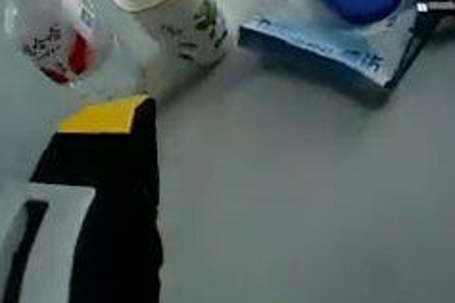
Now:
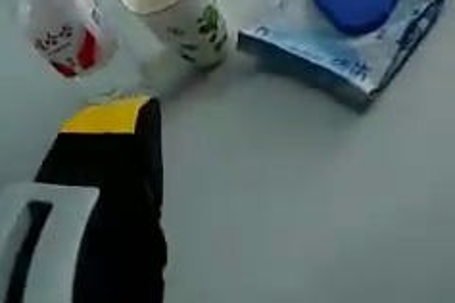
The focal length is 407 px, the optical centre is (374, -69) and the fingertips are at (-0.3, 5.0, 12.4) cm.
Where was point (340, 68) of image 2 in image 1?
[351, 59]
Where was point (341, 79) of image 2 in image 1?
[352, 71]
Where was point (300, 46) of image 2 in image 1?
[306, 39]
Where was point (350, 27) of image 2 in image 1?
[357, 16]
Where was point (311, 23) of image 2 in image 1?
[316, 14]
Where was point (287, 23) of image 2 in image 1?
[290, 15]
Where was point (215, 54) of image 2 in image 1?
[216, 51]
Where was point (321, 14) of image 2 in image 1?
[325, 3]
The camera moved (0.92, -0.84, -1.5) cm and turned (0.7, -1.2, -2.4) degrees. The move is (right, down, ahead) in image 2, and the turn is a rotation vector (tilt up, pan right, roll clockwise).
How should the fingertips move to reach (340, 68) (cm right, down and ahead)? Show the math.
Same point in image 1: (351, 59)
Lens distortion: small
Corrected for the turn = (351, 59) rotated by (-0.7, 1.2, 2.4) degrees = (354, 63)
Parallax in x = 354 - 340 = 14 px
Pixels from centre = 354 - 374 = -20 px
Depth = (focal length · move right - pixels from centre · move ahead) / parallax = (407 · 0.92 - (-20) · (-1.5)) / 14 = (374.44 - 30) / 14 = 344.44 / 14 = 24.6 cm
Right of the camera ≈ -2.1 cm
Down from the camera ≈ 8.6 cm
Offset = (right, down, depth) - fingertips = (-2.1, 8.6, 24.6) - (-0.3, 5.0, 12.4) = (-1.8, 3.6, 12.2) cm
Between the fingers? no
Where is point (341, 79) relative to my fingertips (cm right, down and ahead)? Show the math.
Same point in image 1: (352, 71)
Lens distortion: too large to triangulate
Depth ≈ 24.3 cm
Right of the camera ≈ -2.1 cm
Down from the camera ≈ 9.3 cm
Offset = (right, down, depth) - fingertips = (-2.1, 9.3, 24.3) - (-0.3, 5.0, 12.4) = (-1.8, 4.3, 11.9) cm
Between the fingers? no
